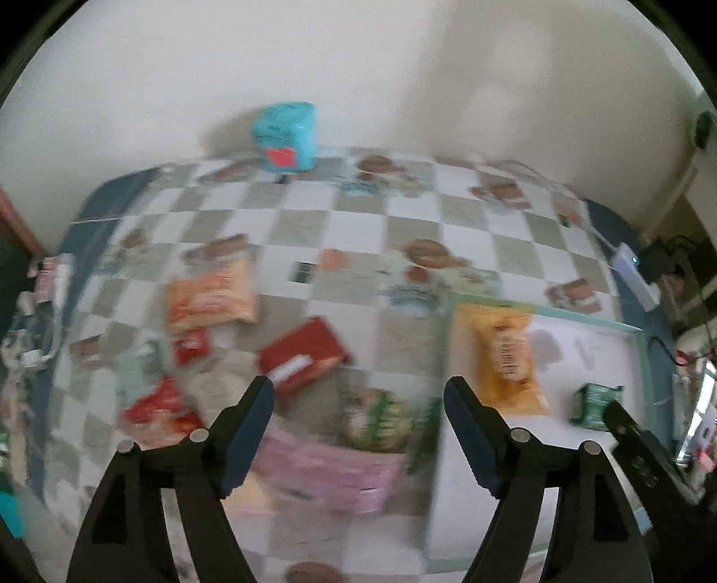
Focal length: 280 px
Which is nearest the camera out of the surface at (x=178, y=307) and the surface at (x=557, y=192)? Format: JSON
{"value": "surface at (x=178, y=307)"}

distance from camera to the surface at (x=507, y=194), in centimetres? Format: JSON
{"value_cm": 34.2}

From the camera, how far is the surface at (x=298, y=224), in centimetres? Format: JSON
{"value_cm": 31.1}

distance from camera to the surface at (x=507, y=462), in centimetres? Format: JSON
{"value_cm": 6.4}

How much distance separates the camera from the surface at (x=553, y=113), in centimetres? Format: JSON
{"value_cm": 26.1}

depth from camera for the surface at (x=412, y=331)
In centimetres, please. Format: JSON
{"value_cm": 25.0}

